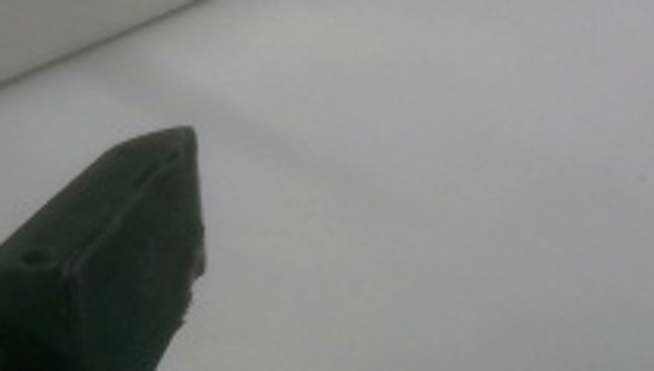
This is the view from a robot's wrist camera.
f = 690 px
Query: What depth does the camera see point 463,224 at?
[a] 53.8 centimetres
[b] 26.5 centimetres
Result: b
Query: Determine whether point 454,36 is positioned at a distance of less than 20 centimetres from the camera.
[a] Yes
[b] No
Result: b
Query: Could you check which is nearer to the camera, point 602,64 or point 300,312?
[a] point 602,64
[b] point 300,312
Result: b
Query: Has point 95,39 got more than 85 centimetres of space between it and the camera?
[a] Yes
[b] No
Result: b
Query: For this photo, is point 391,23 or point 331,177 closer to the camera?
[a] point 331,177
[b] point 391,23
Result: a
